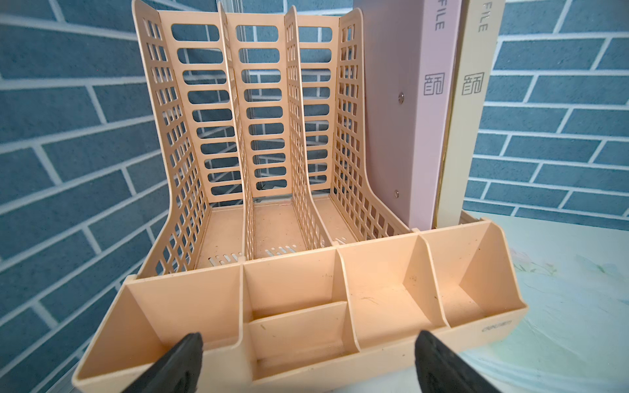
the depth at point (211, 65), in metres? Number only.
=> 0.31
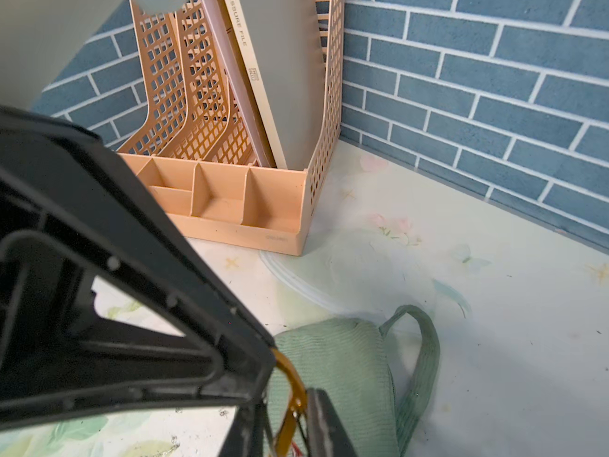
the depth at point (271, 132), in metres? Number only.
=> 0.39
